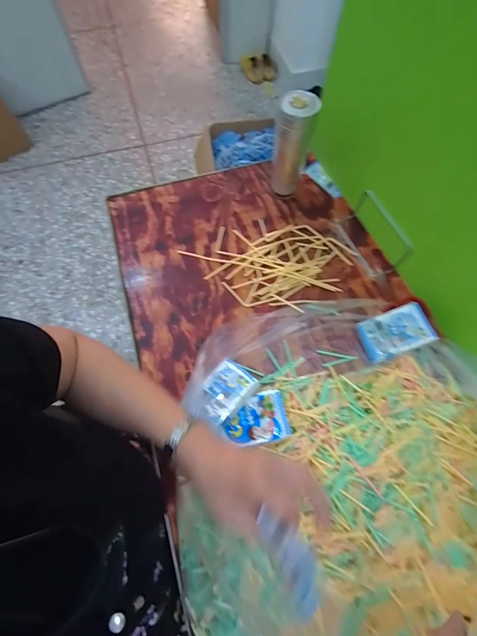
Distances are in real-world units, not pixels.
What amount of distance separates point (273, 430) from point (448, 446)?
0.884 ft

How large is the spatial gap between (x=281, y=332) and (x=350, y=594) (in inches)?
13.62

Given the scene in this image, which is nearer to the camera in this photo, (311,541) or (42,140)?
(311,541)

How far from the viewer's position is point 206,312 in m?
0.543

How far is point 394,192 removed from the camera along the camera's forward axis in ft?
2.839

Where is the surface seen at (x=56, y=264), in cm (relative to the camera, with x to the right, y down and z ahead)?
(-79.9, -23.3, 129.6)

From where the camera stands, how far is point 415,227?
90.9 centimetres

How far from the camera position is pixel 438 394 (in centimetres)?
46.5

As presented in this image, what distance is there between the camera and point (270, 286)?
21.91 inches

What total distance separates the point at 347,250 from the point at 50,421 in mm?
565

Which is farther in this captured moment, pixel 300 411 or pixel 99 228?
pixel 99 228

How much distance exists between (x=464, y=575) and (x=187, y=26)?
260.3 cm

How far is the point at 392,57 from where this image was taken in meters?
0.613

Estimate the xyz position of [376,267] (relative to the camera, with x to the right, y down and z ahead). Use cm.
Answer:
(27.2, -10.0, 58.5)

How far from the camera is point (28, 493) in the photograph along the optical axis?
28.9 centimetres

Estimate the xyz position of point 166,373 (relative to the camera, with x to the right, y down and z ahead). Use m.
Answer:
(-0.122, 0.094, 0.501)

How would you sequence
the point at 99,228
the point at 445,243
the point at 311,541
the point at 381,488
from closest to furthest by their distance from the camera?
the point at 311,541, the point at 381,488, the point at 445,243, the point at 99,228

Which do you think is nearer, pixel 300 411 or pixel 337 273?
pixel 300 411

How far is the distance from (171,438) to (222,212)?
0.479m

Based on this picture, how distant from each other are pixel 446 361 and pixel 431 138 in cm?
62.3

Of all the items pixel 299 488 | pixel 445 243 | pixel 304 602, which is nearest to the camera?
pixel 299 488

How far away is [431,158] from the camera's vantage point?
31.31 inches

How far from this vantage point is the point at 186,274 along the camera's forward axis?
58.1 cm
